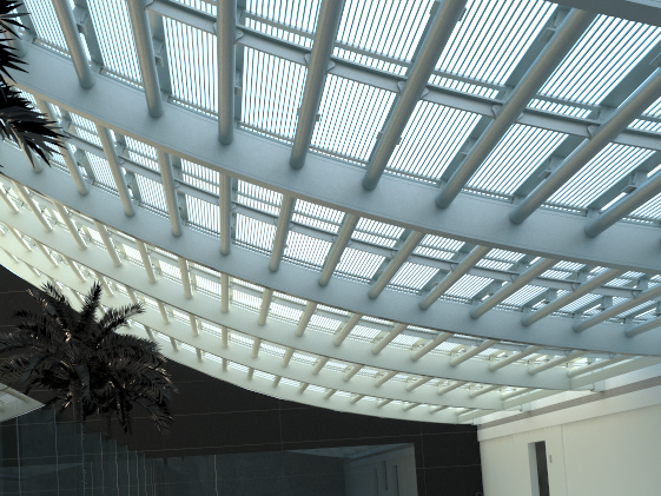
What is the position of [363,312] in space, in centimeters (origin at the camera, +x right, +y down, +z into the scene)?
(61, 121, 1920)

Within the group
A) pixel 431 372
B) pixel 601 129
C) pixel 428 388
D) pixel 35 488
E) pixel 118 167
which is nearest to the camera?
pixel 601 129

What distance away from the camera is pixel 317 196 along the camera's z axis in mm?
13289

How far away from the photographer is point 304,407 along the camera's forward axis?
123ft

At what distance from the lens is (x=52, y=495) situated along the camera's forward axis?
1388 cm

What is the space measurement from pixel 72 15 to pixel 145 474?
2201 cm

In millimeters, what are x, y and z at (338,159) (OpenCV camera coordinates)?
(91, -1106, 13525)

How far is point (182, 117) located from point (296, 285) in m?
6.43

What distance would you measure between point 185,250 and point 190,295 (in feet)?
18.8

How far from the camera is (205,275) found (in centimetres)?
2228

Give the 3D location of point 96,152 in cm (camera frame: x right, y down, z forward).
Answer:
(-371, -151, 1639)

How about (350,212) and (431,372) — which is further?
(431,372)

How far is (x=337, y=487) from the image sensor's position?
3550 cm

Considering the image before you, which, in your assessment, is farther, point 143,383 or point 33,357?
point 143,383

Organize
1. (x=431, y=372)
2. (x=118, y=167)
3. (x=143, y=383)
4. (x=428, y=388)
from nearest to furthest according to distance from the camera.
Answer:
(x=118, y=167) → (x=431, y=372) → (x=428, y=388) → (x=143, y=383)

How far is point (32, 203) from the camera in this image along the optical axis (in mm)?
22736

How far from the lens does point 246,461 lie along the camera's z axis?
35.4 metres

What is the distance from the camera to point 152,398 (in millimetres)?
32009

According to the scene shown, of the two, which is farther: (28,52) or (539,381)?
(539,381)

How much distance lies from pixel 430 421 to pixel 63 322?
54.0 ft

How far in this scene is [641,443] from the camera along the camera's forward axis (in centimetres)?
2357

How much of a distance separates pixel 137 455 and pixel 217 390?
8.73 m

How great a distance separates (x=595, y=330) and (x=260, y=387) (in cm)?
1908
